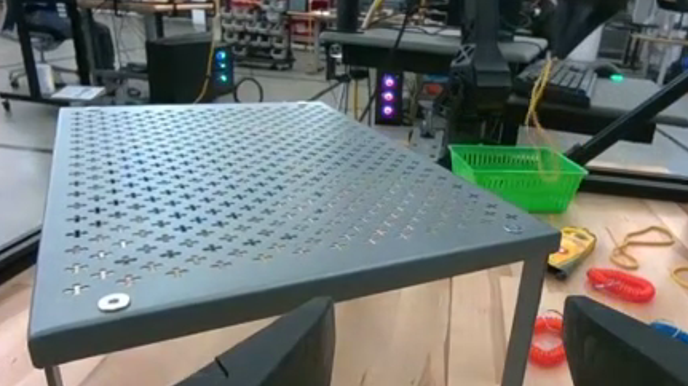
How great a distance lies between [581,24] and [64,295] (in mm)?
502

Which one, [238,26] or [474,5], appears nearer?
[474,5]

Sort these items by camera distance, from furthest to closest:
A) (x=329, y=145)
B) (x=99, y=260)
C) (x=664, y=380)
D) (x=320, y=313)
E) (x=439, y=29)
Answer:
(x=439, y=29) > (x=329, y=145) > (x=99, y=260) > (x=320, y=313) > (x=664, y=380)

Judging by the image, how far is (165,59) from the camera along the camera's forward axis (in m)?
3.59

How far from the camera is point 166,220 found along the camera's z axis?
0.738 ft

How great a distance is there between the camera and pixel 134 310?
163 millimetres

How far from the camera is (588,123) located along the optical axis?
97.7 centimetres

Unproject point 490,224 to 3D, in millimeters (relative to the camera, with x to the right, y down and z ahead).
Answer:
(69, 14, 234)

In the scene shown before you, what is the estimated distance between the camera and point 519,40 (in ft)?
3.87

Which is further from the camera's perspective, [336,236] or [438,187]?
[438,187]

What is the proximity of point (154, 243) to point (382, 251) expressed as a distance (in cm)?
8.7

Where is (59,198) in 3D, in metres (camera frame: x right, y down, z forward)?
(-0.124, 0.003, 0.242)

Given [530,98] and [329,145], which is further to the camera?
[530,98]

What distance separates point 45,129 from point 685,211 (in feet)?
12.58

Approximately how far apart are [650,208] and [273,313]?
0.64 m

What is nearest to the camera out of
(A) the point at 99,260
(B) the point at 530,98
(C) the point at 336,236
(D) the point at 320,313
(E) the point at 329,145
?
(D) the point at 320,313

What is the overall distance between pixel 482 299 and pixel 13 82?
14.790ft

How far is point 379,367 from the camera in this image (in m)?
0.34

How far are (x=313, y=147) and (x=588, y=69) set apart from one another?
115.3 cm

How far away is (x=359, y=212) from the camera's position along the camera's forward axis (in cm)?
23.9

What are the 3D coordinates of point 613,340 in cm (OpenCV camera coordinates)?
(4.5, 2.5, 8.0)

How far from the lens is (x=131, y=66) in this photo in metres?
3.94

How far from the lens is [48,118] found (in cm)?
389.6
